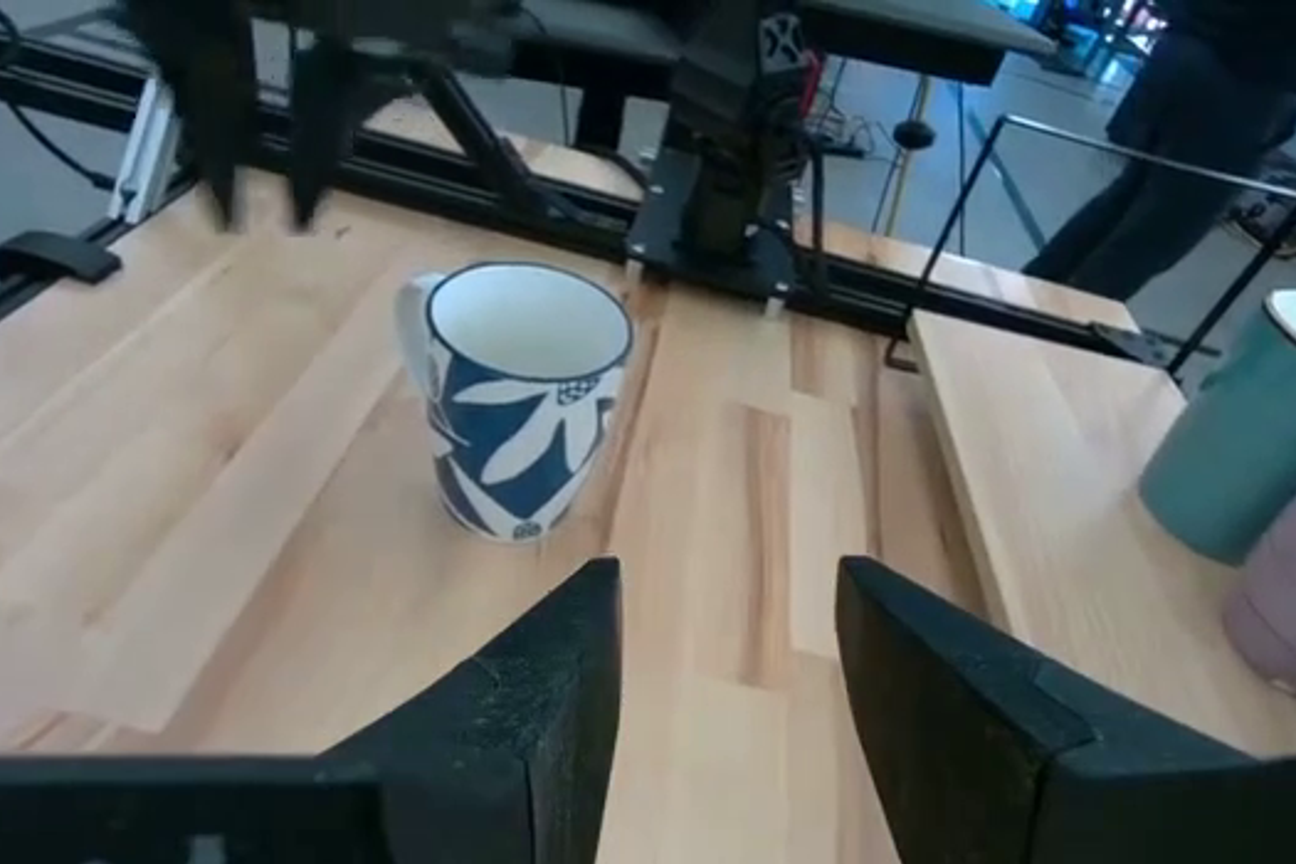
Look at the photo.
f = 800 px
quick one: x, y, z of the white patterned mug from the camera in mm? axes x right, y down, z forward.
Answer: [-69, -54, 364]
